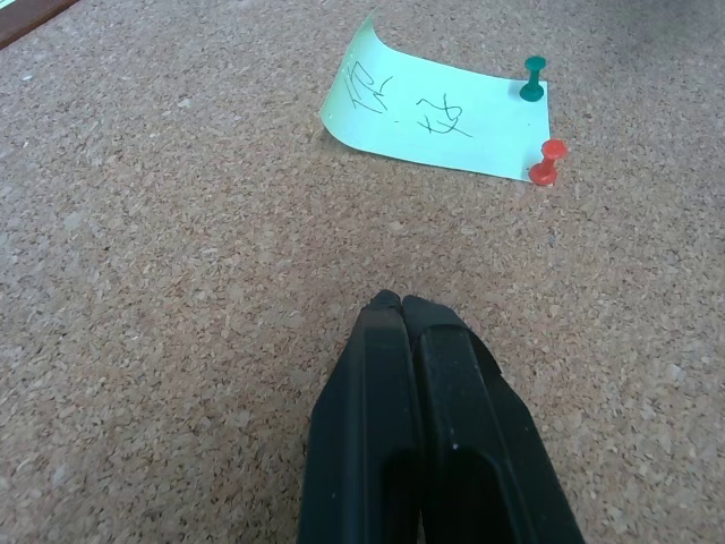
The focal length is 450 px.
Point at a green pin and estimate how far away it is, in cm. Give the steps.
Pixel: (534, 77)
Edges: (531, 101), (534, 56)
Apparent size = √((534 − 531)² + (101 − 56)²) = 45 px
True size ≈ 1.4 cm
Depth = focal length × true size / apparent size = 450 × 1.4 / 45 = 14.0 cm
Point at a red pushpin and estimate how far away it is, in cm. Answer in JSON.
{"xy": [547, 163], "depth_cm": 12.8}
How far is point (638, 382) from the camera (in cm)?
10.1
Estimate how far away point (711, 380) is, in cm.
10.1
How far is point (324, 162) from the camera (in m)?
0.135
